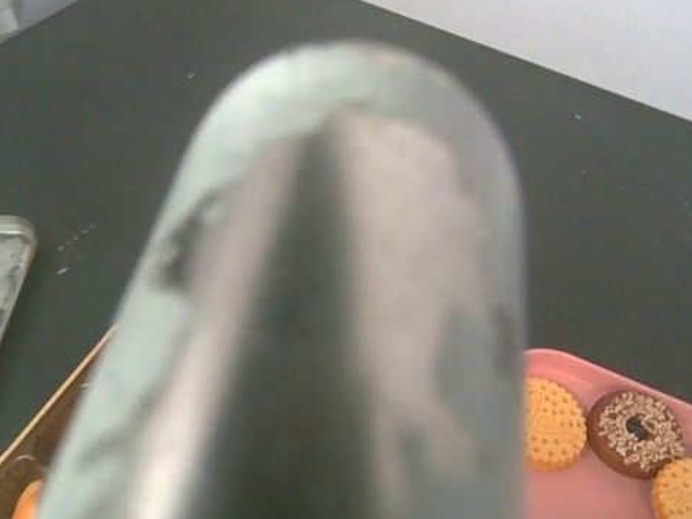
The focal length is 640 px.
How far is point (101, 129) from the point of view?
1.639ft

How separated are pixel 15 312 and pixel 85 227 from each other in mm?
78

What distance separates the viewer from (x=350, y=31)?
1.963ft

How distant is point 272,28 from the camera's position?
23.65 inches

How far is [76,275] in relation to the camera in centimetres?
40.5

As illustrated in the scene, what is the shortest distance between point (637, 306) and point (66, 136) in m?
0.43

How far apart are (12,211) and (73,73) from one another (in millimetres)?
173

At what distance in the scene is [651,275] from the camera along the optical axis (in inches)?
16.85

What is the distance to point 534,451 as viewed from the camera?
13.27 inches

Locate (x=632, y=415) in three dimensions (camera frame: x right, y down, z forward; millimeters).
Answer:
(145, 79, 346)

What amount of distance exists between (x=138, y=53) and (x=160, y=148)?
0.14 m

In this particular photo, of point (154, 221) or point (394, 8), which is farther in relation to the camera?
point (394, 8)

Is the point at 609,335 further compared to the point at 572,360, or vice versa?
the point at 609,335

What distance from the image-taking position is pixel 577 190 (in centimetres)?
47.4

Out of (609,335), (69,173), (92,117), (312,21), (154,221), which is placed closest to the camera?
(609,335)

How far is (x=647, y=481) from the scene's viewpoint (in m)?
0.34

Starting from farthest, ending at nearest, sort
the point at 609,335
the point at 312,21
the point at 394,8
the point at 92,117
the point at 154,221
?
1. the point at 394,8
2. the point at 312,21
3. the point at 92,117
4. the point at 154,221
5. the point at 609,335

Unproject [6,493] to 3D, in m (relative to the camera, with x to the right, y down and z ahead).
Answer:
(-0.155, 0.107, 0.277)

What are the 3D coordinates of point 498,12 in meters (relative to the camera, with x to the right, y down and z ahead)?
(0.139, -0.229, 0.595)

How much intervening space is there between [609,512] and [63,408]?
270 mm

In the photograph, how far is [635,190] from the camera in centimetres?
47.6

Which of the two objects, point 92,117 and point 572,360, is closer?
point 572,360

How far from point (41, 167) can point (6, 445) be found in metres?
0.23
